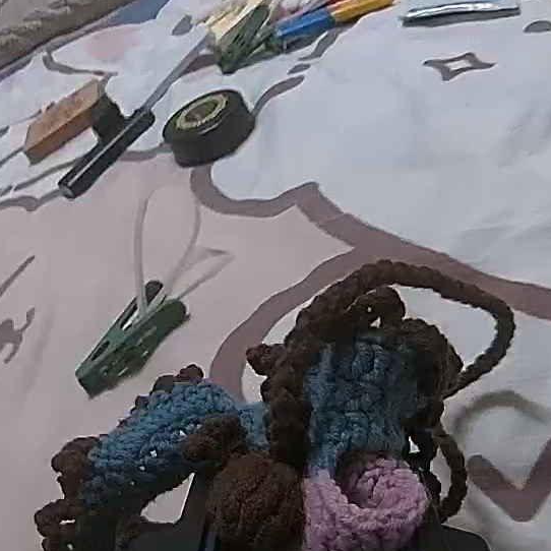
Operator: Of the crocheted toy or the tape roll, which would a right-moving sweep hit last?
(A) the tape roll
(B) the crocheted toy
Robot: B
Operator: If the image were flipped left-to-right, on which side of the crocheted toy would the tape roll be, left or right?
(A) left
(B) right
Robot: B
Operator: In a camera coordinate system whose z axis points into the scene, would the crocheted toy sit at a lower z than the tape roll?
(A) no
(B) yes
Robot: B
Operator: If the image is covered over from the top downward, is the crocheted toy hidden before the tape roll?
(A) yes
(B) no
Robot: B
